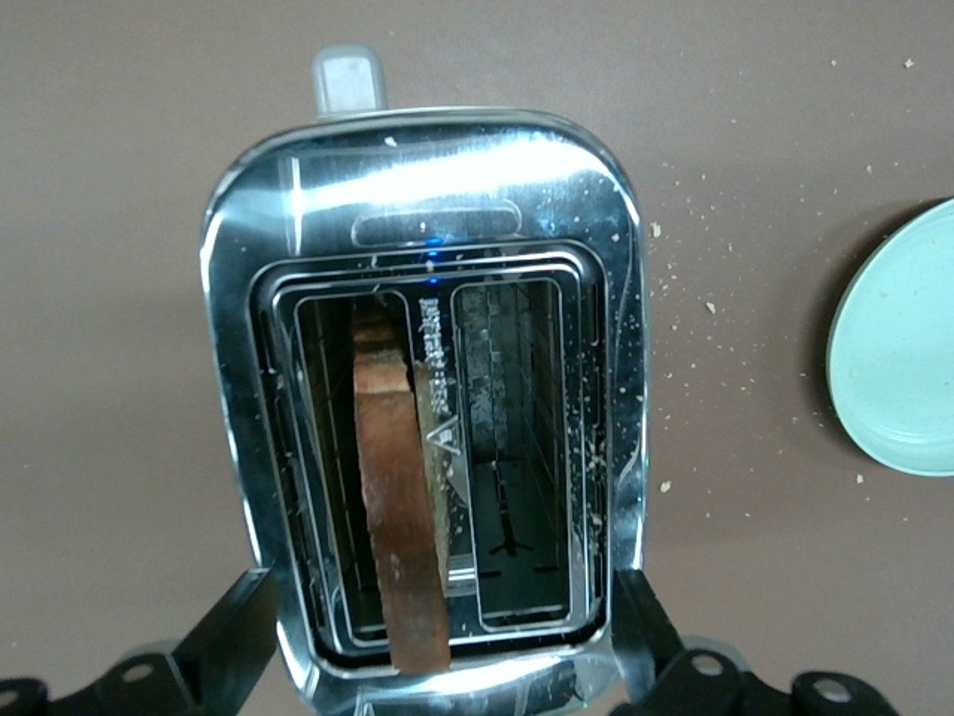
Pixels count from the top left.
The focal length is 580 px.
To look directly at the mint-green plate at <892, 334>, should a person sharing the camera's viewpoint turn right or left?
right
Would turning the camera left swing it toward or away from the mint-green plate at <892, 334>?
away from
